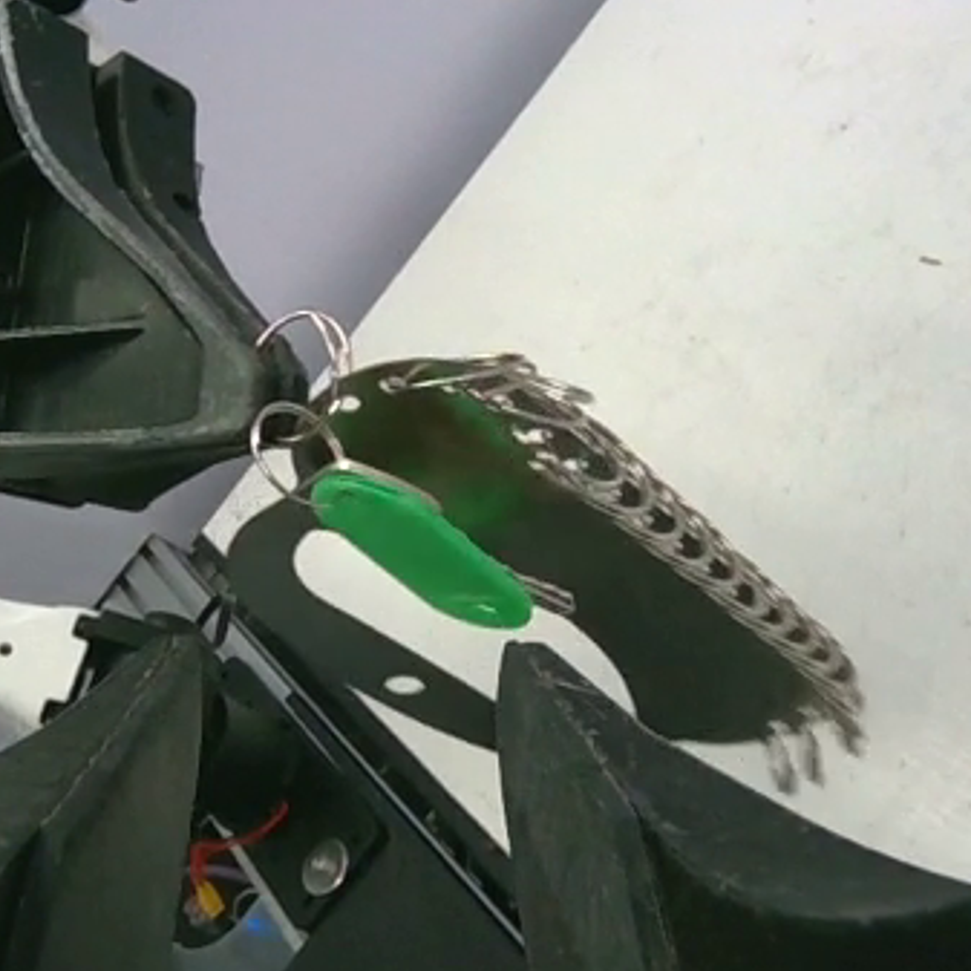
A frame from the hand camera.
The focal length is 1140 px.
**Question:** Depth of the green key near x=390, y=525 from the viewer (cm)? Just the number.
**Answer:** 17.2

**Question:** What's the horizontal offset of the green key near x=390, y=525 from the tool tip in this view (cm)?
**Answer:** 0.6 right

